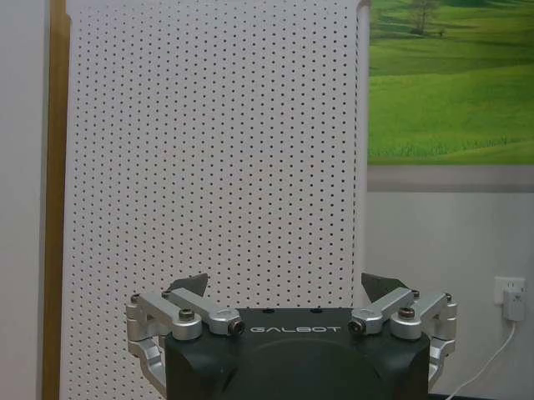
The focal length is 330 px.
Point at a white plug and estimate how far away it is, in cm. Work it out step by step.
Location: (514, 297)
Opposite edges: (514, 288), (514, 321)
Size in the image = 321 − 288 = 33 px
True size ≈ 9.4 cm
Depth = focal length × true size ÷ size in the image = 330 × 9.4 ÷ 33 = 94.0 cm
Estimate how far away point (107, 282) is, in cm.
58.6
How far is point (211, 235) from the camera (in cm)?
56.2
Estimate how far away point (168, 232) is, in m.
0.572
